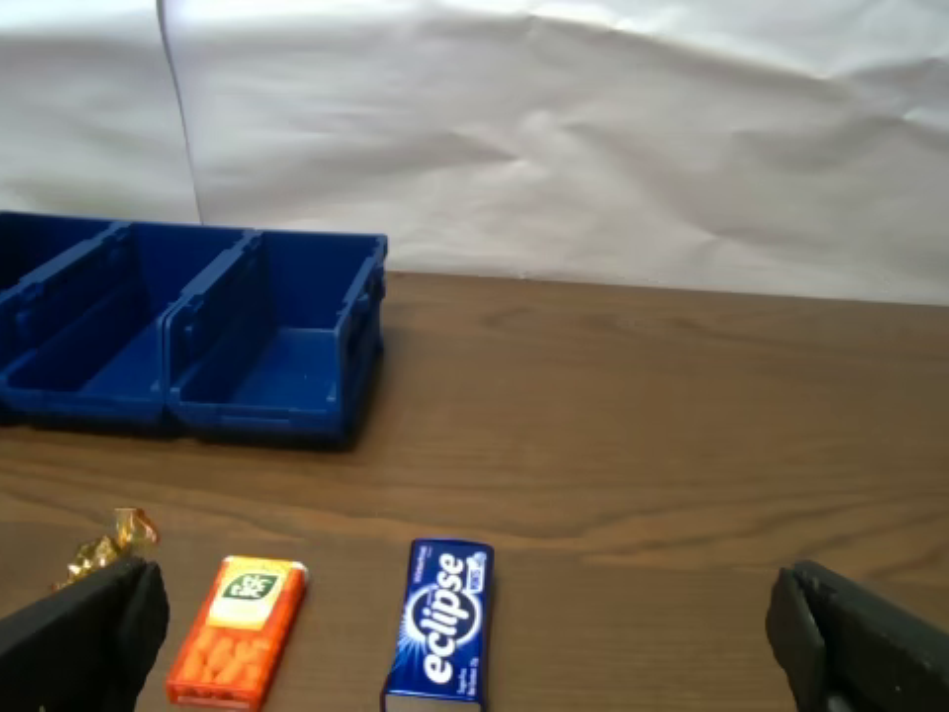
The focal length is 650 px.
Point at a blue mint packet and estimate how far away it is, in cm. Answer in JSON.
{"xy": [445, 631], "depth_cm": 25.7}
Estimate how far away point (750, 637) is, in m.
0.290
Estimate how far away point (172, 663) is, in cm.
26.5
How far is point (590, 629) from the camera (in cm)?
28.9
